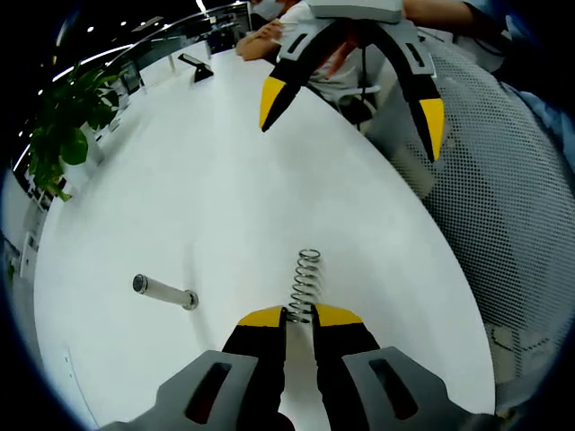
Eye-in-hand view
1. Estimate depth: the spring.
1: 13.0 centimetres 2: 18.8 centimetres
1
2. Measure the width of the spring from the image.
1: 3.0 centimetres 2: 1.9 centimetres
2
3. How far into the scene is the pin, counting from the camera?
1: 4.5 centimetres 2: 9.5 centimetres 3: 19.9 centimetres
2
